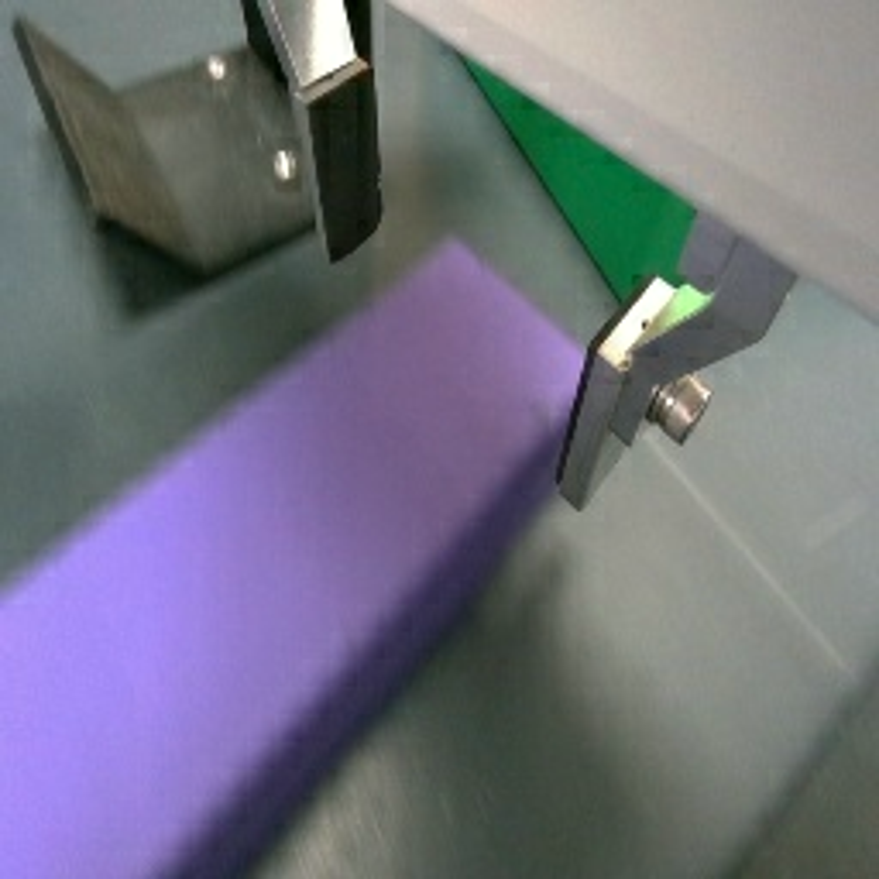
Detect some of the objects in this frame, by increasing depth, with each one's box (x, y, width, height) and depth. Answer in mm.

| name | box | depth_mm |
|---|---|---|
| purple rectangular block | [0, 244, 580, 635] | 104 |
| metal bracket | [556, 213, 241, 295] | 108 |
| green object | [467, 62, 227, 237] | 193 |
| metal bracket | [14, 0, 367, 275] | 231 |

